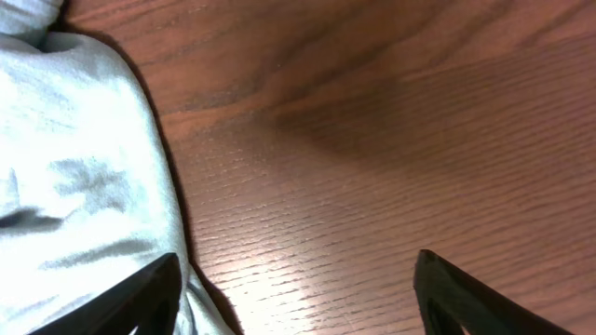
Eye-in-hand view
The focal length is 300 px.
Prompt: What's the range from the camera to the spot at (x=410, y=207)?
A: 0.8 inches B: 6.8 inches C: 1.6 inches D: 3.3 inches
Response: B: 6.8 inches

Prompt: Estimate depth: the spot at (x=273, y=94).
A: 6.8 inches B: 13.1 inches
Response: A: 6.8 inches

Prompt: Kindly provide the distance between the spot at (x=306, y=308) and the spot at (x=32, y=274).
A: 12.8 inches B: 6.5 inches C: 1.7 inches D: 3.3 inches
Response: B: 6.5 inches

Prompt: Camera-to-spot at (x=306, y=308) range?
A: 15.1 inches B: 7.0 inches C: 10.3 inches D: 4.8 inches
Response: B: 7.0 inches

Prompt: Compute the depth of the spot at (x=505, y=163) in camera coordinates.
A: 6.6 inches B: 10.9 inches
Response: A: 6.6 inches

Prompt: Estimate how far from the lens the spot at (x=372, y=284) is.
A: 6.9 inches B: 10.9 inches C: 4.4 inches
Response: A: 6.9 inches

